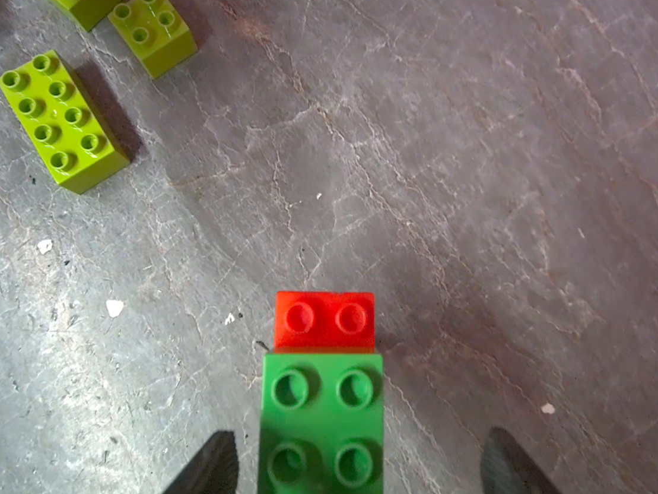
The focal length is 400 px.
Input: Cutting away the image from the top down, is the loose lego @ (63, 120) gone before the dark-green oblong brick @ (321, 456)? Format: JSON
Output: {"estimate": "yes"}
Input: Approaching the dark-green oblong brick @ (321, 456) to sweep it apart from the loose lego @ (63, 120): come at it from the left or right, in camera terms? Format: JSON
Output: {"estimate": "left"}
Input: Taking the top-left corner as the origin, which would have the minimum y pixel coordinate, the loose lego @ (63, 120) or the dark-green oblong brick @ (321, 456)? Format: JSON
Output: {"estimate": "the loose lego"}
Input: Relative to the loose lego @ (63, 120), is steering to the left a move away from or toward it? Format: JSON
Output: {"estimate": "toward"}
